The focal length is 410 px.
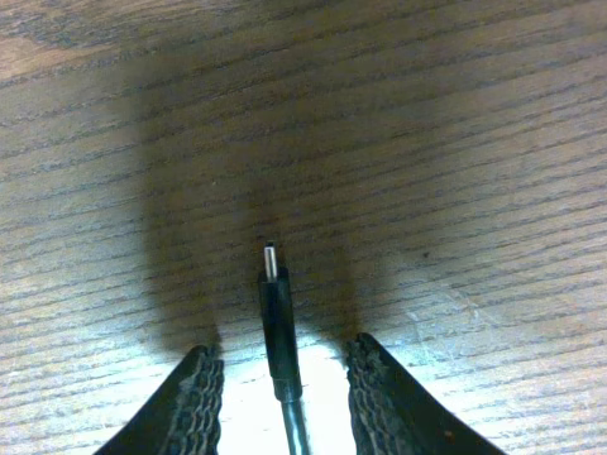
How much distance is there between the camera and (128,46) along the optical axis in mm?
82

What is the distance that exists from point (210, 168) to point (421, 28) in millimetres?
52

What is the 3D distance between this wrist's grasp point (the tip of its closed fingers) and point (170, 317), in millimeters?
27

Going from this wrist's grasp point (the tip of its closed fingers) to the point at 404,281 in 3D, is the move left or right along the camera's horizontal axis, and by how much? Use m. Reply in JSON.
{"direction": "right", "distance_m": 0.031}

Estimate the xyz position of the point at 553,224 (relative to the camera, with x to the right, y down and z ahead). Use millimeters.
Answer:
(55, -1, 96)

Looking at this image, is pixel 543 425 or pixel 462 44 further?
pixel 543 425

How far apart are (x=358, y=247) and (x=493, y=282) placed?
0.107 feet

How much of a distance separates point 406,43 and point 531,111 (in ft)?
0.100

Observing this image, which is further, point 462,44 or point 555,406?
point 555,406

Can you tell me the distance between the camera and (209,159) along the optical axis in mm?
88

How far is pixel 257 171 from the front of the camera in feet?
0.294

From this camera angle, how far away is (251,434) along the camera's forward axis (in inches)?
4.14

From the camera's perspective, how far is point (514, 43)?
0.284 ft

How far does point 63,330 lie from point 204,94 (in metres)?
0.067

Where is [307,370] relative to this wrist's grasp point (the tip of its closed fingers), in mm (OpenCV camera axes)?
(9, 1, 7)

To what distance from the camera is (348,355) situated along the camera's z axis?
101 millimetres

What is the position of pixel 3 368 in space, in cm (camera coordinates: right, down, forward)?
(-7.6, 3.6, 9.8)

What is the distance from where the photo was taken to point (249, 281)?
0.095 m

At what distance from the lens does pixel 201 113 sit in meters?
0.086

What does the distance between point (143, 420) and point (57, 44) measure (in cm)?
7.6

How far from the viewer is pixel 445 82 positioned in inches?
3.44

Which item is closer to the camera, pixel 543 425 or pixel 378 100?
pixel 378 100

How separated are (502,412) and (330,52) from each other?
0.096m

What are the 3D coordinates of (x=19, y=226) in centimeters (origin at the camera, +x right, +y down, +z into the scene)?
(-6.6, 0.0, 9.0)
